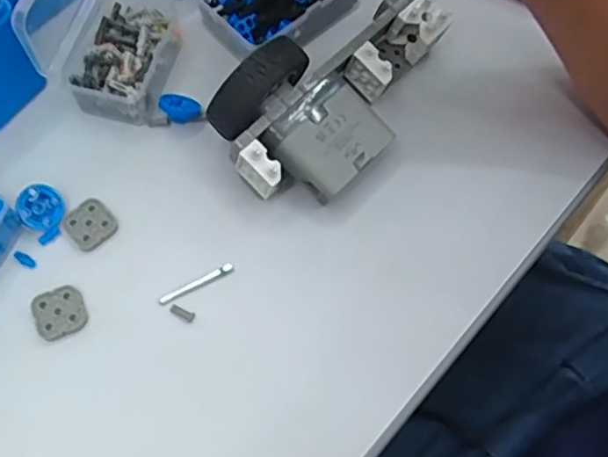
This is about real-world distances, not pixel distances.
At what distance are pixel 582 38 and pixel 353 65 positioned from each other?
0.12 m

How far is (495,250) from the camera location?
1.139 feet

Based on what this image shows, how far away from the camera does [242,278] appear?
33.9 centimetres

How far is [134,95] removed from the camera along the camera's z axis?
36.0 cm

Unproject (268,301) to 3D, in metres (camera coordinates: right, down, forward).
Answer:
(-0.019, 0.039, 0.338)

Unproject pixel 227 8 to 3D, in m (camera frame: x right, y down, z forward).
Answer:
(-0.046, -0.133, 0.380)

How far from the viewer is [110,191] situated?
1.172ft

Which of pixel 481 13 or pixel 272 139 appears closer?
pixel 272 139

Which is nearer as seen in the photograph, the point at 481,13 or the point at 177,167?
the point at 177,167

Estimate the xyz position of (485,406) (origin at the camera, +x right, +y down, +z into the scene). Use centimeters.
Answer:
(13.3, 13.0, 46.5)

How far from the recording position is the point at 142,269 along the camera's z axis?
13.37 inches

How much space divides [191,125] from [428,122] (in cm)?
14.2

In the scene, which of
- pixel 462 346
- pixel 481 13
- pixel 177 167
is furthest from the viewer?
pixel 481 13

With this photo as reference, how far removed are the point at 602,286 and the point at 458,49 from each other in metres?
0.21

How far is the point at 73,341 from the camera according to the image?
32.5 centimetres

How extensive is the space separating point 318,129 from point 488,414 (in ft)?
0.84

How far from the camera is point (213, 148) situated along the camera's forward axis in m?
0.37

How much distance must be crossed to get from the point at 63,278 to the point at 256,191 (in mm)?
114

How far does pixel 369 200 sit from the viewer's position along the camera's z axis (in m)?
0.36

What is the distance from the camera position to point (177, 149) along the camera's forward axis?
1.219 ft

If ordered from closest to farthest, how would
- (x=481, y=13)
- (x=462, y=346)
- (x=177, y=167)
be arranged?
(x=462, y=346)
(x=177, y=167)
(x=481, y=13)

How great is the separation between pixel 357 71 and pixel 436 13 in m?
0.06
